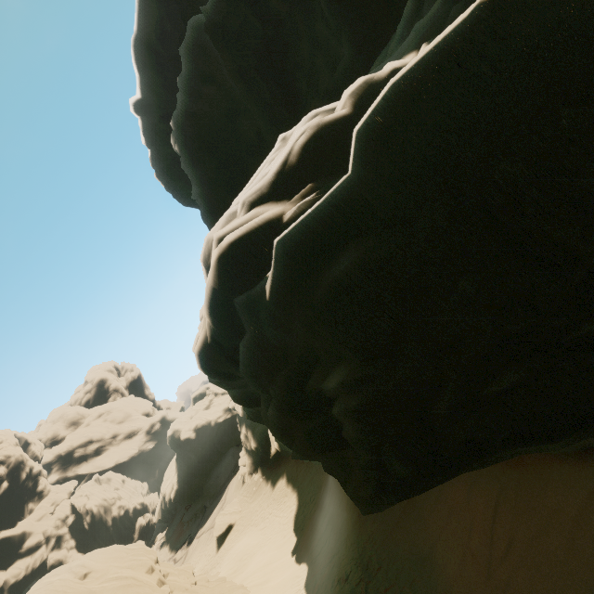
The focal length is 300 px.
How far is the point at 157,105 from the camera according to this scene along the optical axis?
136ft

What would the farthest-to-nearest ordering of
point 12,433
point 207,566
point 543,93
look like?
point 12,433, point 207,566, point 543,93

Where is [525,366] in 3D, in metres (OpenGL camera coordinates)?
(3.00, -0.91, -3.89)

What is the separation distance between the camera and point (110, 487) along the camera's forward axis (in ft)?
201

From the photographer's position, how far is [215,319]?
6.41 meters

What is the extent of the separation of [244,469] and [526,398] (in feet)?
125

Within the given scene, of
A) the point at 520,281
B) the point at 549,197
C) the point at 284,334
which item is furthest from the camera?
the point at 284,334

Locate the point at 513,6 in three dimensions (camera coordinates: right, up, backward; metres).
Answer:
(1.94, 2.60, -2.66)

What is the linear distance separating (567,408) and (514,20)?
4667mm

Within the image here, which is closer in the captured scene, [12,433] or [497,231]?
[497,231]

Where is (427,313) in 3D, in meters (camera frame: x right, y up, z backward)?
(1.68, -0.21, -3.82)

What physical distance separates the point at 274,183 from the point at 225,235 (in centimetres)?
151

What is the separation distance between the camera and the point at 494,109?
10.2 feet

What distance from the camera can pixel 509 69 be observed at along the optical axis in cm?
288

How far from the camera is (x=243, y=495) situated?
33.2 meters

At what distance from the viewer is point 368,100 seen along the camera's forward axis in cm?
586

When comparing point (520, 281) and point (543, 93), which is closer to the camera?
point (543, 93)

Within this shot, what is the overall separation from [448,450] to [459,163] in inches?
162

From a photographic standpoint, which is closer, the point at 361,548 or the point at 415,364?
the point at 415,364

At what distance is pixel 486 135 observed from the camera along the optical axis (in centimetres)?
324

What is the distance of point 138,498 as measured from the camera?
59875 millimetres

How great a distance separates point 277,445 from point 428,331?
1027 inches

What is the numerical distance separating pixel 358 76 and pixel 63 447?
327 ft
